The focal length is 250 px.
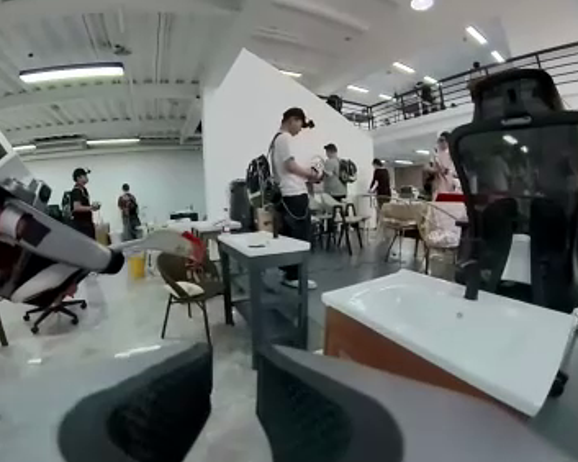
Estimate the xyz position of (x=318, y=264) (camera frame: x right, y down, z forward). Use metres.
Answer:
(0.351, 0.393, 2.944)

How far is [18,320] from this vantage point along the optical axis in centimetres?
154.0

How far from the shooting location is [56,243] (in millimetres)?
142

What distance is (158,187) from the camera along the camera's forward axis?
4.950 m

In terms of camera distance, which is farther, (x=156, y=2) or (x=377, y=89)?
(x=377, y=89)

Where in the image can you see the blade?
(167, 243)

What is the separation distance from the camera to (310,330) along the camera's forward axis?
169.4cm

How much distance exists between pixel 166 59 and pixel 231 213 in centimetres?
233.1

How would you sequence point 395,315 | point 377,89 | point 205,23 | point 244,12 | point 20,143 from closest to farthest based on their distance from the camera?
point 395,315
point 244,12
point 205,23
point 20,143
point 377,89

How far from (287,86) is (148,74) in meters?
2.467

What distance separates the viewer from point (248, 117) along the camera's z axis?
11.897ft

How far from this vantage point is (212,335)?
187.0 cm

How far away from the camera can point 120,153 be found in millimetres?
4518

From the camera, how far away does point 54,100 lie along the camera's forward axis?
232.8cm

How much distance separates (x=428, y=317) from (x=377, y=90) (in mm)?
7537

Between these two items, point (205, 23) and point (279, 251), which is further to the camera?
point (205, 23)

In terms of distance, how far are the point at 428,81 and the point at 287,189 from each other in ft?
21.691

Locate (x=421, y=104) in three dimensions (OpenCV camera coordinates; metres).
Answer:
(3.710, -3.345, 6.136)
